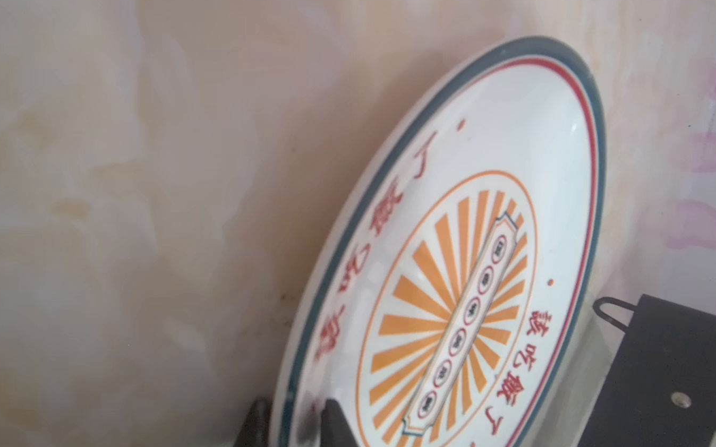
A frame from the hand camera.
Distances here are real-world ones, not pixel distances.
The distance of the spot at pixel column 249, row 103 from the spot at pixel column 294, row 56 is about 14 millimetres.
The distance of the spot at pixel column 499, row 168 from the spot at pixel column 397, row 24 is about 58 millimetres.
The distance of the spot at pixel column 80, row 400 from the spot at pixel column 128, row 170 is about 42 millimetres.
